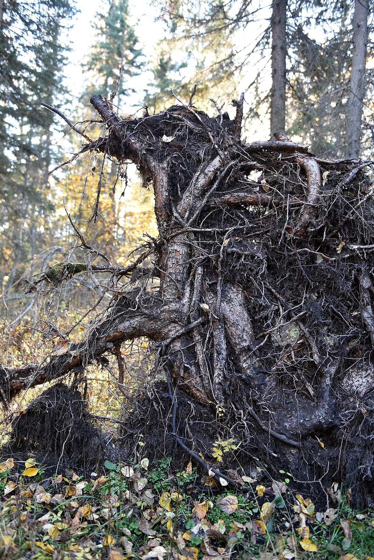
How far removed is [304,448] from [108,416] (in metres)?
2.07

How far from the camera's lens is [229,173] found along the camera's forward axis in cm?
430

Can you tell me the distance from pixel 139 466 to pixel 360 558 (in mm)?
1905

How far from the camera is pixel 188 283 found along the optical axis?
402cm

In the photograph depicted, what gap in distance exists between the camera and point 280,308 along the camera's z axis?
3.82 meters

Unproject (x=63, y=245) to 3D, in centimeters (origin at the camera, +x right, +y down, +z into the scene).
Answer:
(-391, -111, 1122)

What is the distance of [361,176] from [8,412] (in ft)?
15.7

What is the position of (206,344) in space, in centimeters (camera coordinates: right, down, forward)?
(21, 69, 379)

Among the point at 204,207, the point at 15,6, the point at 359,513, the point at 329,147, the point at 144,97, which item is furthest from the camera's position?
the point at 144,97

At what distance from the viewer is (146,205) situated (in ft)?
40.9

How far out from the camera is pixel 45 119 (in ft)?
34.8

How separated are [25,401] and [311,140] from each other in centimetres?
797

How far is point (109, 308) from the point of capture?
4180 millimetres

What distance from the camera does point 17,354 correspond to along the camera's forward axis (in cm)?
612

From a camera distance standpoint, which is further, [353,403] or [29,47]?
[29,47]

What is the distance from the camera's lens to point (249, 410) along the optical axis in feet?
11.3

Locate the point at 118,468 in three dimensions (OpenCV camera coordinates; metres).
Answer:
(-0.66, 1.83, 3.43)

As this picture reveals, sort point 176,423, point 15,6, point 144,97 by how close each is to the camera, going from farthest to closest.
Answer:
point 144,97 > point 15,6 > point 176,423

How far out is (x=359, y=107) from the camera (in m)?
7.75

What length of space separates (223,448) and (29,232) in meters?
15.9

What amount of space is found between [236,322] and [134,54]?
1884cm

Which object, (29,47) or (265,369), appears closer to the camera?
(265,369)

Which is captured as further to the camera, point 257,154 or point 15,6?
point 15,6
